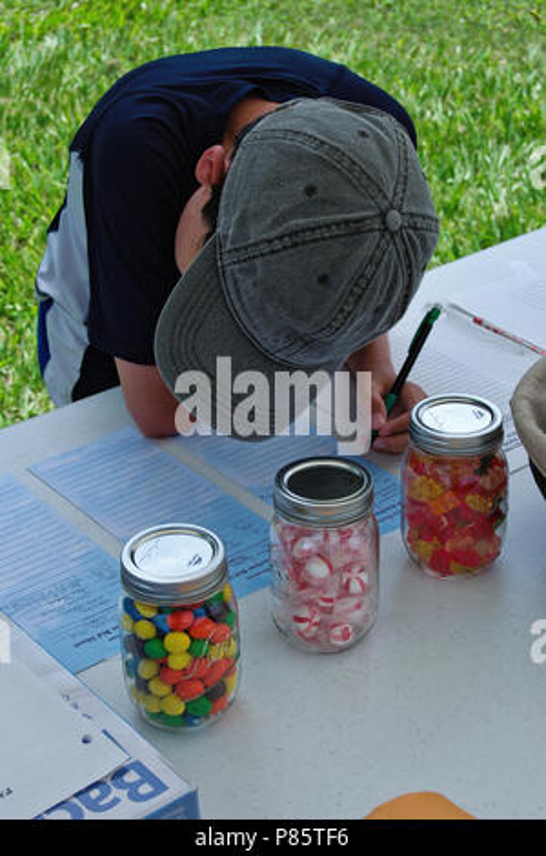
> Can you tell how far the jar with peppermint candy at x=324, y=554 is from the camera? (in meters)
1.22
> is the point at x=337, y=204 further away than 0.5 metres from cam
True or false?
True
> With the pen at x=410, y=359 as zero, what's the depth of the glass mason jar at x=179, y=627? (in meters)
-0.34
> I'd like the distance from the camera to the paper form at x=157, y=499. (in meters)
1.40
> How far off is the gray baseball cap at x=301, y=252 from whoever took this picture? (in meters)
1.26
